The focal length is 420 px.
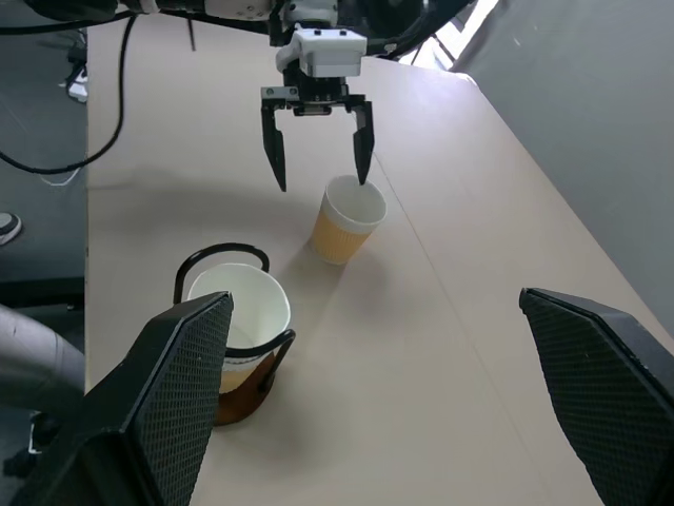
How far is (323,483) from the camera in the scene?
34.6 cm

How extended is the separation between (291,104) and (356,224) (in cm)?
13.1

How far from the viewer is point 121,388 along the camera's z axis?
6.3 centimetres

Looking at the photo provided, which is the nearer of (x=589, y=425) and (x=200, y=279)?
(x=589, y=425)

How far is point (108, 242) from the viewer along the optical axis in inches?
15.92

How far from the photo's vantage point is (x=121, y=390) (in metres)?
0.06

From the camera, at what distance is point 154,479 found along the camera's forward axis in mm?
63

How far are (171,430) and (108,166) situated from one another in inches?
18.20

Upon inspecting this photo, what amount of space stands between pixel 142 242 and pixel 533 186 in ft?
2.27

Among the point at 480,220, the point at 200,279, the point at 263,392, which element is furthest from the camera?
the point at 480,220

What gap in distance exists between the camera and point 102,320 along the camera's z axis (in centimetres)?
36.0

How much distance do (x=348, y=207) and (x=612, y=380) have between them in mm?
417

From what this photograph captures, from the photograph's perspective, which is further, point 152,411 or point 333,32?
point 333,32

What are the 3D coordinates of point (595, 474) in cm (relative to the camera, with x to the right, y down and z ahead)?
(4.8, 4.0, 7.7)

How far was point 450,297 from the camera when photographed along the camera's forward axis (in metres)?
0.53

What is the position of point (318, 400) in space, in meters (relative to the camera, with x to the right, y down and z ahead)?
(-0.013, 0.133, 0.386)

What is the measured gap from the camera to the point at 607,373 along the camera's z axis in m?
0.07

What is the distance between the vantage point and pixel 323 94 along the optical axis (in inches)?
14.34

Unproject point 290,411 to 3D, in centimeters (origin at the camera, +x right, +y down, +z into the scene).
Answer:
(-3.7, 13.8, 37.0)

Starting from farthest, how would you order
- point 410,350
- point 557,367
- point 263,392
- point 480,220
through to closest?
1. point 480,220
2. point 410,350
3. point 263,392
4. point 557,367

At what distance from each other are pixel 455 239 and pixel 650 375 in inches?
21.59

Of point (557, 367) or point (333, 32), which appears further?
point (333, 32)

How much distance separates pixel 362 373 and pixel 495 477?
160 millimetres
